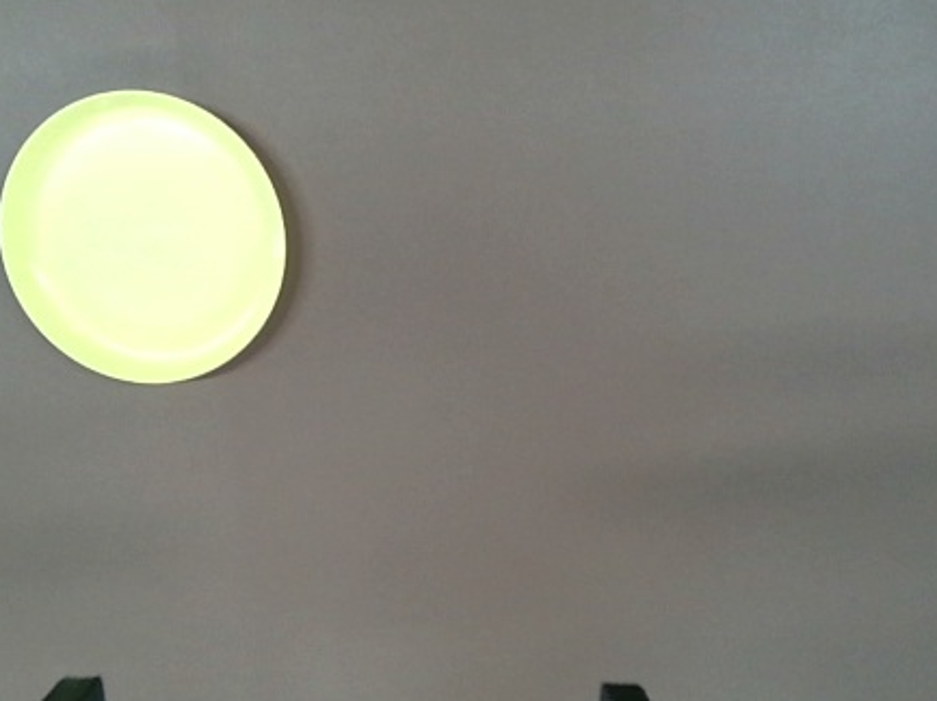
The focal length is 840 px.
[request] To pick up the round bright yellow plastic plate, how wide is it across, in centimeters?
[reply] 18 cm
